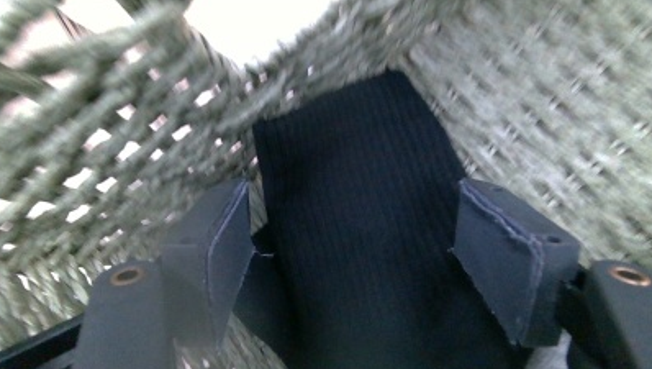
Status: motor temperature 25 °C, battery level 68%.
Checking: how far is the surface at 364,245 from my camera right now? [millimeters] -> Estimated at 124 millimeters.
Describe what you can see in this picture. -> A dark, ribbed piece of fabric, possibly a sock, lies on a grey-green woven surface between the two dark fingers of my gripper.
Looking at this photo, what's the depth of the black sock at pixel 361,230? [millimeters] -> Roughly 124 millimeters.
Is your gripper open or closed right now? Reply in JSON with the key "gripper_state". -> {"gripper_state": "open"}
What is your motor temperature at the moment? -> My motor temperature is 25 °C.
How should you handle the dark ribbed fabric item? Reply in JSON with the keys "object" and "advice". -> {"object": "dark ribbed fabric item", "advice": "Pinch a fold of the fabric and lift slowly, taking care not to catch the woven surface underneath."}
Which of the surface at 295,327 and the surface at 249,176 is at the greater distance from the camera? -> That's the surface at 249,176.
